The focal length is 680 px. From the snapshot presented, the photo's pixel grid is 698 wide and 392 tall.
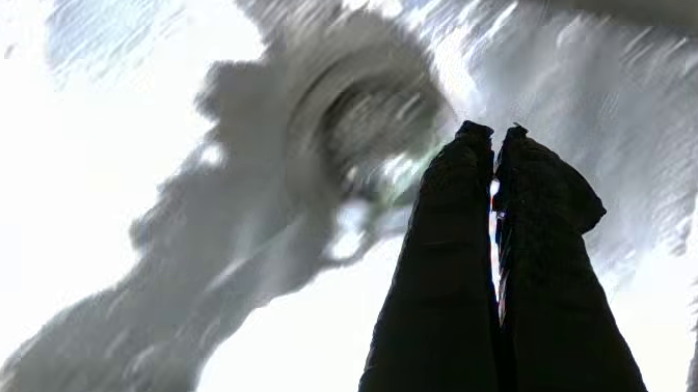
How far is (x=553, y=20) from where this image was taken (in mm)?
423

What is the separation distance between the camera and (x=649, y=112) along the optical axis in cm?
44.4

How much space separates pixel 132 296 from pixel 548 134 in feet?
0.922

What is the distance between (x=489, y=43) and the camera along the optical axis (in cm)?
42.7

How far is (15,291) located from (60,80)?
125 millimetres

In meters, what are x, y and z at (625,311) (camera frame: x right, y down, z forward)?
(0.190, 0.079, 0.446)

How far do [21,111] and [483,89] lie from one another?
0.274 metres

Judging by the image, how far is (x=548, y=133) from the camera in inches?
17.24

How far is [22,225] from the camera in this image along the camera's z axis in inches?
16.01

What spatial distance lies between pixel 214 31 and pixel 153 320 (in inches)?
7.01

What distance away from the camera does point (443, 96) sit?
1.412ft

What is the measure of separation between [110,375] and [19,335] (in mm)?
56

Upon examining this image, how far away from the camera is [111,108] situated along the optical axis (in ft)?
1.345

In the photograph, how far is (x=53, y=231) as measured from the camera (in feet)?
1.344

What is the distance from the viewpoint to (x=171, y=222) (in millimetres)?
420

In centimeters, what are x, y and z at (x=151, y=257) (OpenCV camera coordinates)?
(-11.8, 3.7, 42.0)

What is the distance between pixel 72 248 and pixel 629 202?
35.8 centimetres

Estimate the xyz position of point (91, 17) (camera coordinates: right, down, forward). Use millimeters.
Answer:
(-145, -103, 404)
